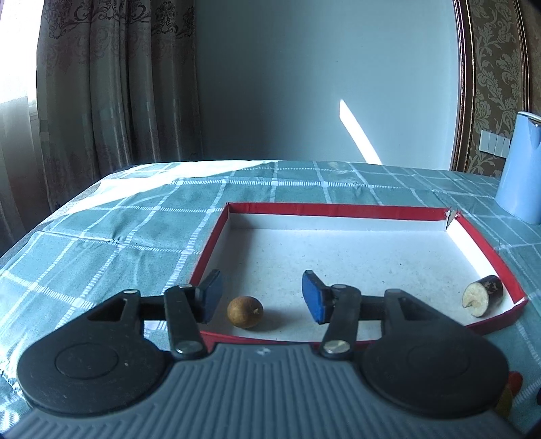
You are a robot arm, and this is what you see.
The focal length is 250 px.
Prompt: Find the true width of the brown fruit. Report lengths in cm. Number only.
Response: 2.8

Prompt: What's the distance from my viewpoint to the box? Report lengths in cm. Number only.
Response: 26.2

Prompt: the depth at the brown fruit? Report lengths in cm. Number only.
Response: 17.4

